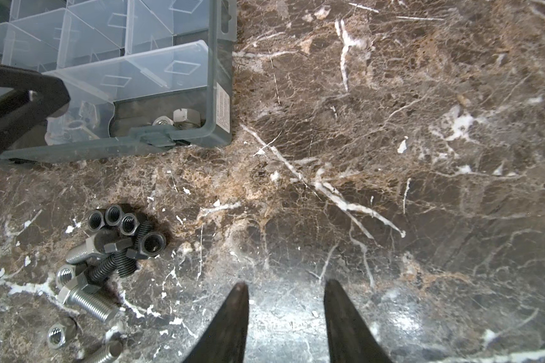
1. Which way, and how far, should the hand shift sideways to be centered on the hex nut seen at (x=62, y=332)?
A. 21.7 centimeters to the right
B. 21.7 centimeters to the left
B
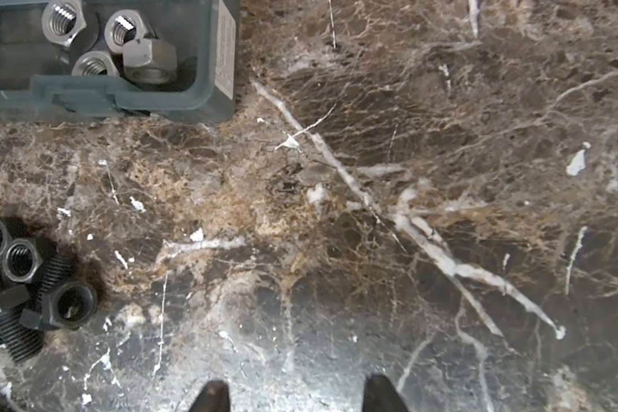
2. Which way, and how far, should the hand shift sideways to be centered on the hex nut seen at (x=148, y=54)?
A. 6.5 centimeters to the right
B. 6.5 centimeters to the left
B
